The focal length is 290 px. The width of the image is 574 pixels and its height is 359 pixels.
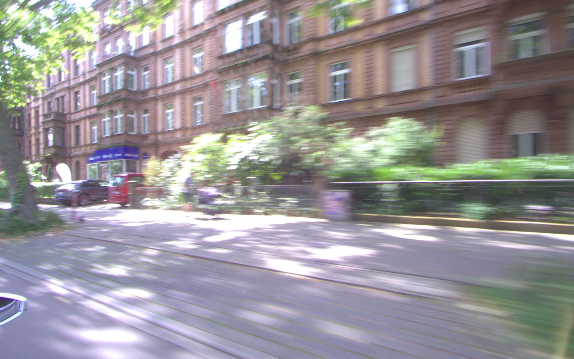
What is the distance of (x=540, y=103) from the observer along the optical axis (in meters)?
11.7

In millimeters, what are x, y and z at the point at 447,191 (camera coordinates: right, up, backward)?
(4711, -176, -8620)

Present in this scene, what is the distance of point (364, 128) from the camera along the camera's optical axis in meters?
15.7

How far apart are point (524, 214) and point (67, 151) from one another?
135ft

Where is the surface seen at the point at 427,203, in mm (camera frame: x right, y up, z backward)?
(4280, -547, -8979)

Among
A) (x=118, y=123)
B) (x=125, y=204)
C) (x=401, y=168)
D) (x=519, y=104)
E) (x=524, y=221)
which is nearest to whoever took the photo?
(x=524, y=221)

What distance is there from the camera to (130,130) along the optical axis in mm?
27644

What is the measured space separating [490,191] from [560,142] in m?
6.37

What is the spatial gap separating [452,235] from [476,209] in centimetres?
132

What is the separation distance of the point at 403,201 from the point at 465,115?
6747 mm

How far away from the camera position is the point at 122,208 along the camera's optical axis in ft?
55.7

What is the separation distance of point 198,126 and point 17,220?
576 inches

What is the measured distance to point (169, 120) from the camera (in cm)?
2538

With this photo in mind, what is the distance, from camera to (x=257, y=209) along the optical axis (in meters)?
11.9

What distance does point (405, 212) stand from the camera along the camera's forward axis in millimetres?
9040

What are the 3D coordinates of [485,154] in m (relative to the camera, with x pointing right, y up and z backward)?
(8.73, 1.30, -12.92)

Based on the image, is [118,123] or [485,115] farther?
[118,123]

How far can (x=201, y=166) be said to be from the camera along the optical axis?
47.3ft

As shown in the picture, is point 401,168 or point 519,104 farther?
point 519,104

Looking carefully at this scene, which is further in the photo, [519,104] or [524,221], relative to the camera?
[519,104]

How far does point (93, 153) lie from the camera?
3107cm

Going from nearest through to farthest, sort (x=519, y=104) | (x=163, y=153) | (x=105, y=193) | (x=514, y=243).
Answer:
(x=514, y=243) < (x=519, y=104) < (x=105, y=193) < (x=163, y=153)

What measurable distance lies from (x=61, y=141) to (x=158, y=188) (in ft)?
94.6
